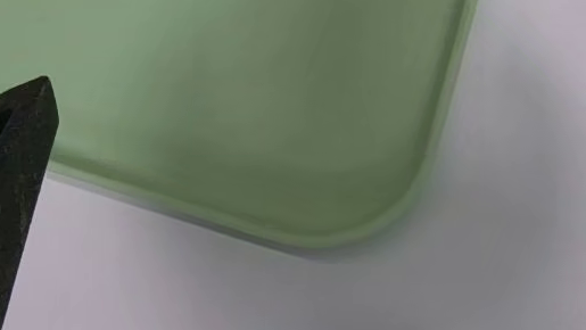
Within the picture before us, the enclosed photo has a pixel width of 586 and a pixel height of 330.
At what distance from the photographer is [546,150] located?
0.207 m

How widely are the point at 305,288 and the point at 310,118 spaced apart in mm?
51

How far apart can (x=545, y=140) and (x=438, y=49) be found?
0.040 metres

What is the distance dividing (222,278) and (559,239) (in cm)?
9.7

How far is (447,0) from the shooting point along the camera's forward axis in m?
0.220

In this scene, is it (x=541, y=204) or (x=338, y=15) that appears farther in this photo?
(x=338, y=15)

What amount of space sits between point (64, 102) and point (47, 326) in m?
0.073

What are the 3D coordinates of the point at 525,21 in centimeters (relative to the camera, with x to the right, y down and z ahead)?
(6.7, -4.2, 21.5)

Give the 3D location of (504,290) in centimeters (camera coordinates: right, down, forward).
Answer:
(5.7, 3.4, 20.4)

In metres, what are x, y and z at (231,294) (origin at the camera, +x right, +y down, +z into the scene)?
(-0.019, 0.039, 0.223)

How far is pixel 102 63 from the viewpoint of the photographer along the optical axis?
0.246 metres

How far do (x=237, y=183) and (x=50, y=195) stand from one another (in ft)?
0.217

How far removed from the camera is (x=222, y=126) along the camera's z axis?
232 millimetres

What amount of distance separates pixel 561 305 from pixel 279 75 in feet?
0.342

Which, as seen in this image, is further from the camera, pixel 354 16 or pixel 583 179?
pixel 354 16

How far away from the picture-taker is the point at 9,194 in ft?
0.324

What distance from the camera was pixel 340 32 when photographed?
0.743 ft

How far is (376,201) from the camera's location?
0.708ft

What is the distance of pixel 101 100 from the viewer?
0.243 meters

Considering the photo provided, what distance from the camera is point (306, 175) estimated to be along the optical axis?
22.2cm
